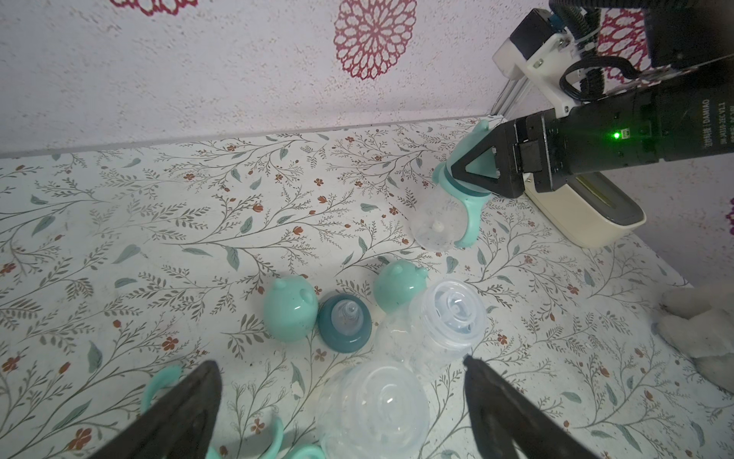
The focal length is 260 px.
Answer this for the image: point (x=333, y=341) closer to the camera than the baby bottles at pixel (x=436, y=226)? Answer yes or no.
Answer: yes
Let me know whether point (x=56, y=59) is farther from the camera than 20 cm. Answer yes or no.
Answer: yes
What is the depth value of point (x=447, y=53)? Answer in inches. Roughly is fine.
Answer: 22
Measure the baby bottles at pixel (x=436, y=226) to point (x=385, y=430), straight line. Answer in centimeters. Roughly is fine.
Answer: 27
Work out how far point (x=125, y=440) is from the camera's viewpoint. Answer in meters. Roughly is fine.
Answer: 0.06
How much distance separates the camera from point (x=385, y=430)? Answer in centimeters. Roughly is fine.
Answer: 15
